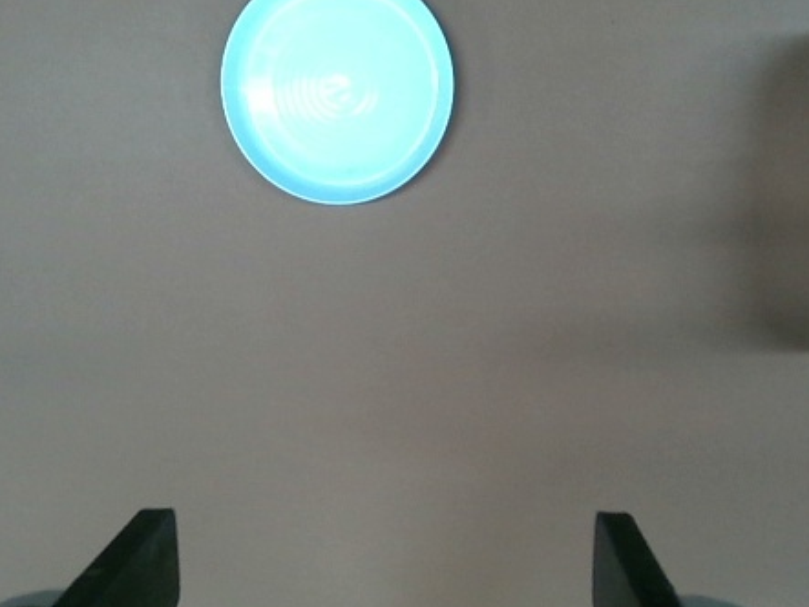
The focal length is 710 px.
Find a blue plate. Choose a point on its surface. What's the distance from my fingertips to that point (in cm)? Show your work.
Where the fingertips would meet: at (385, 551), depth ≈ 16.4 cm
Blue plate: at (336, 83), depth ≈ 56.7 cm
Forward = object depth - fingertip depth = 56.7 - 16.4 = 40.3 cm
Right of the fingertips ≈ -6.4 cm
Down from the fingertips ≈ -22.3 cm
Total distance = √(forward² + right² + down²) = √(40.3² + (-6.4)² + (-22.3)²) = 46.5 cm
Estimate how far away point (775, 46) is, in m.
0.55
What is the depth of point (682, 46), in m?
0.55
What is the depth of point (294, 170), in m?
0.58
